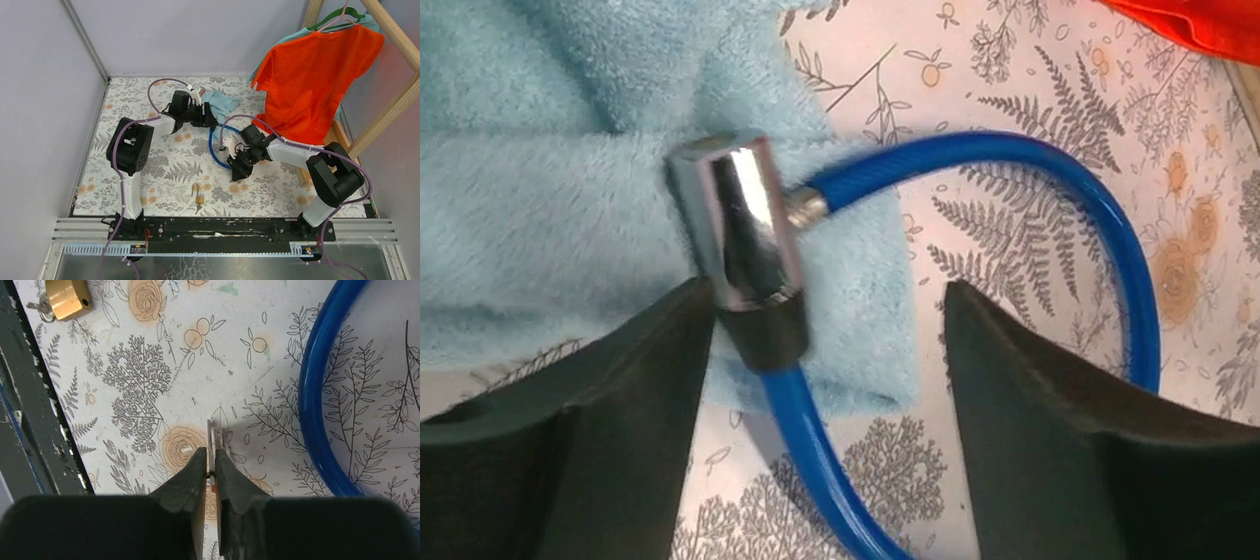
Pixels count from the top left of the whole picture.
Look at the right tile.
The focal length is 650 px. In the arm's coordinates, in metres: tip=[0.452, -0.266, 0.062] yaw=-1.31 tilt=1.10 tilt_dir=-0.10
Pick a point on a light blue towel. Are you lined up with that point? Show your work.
Light blue towel: pixel (501, 68)
Going straight down, the gripper lands at: (793, 288)
Error right in the image ~ -0.068 m
Error up in the image ~ 0.049 m
Image right, in the arm's axes = (cos(yaw), sin(yaw)) = (cos(-1.31), sin(-1.31)) = (0.258, -0.966)
Image up, in the arm's axes = (-sin(yaw), cos(yaw)) = (0.966, 0.258)
Move = error right * image right + error up * image up = -0.068 * (0.258, -0.966) + 0.049 * (0.966, 0.258) = (0.030, 0.078) m
Target = tip + move = (0.452, -0.266) + (0.030, 0.078) = (0.482, -0.188) m
Length of the move = sqrt(0.030**2 + 0.078**2) = 0.084 m
Lined up (within 0.02 m)? 0.084 >= 0.02, so no
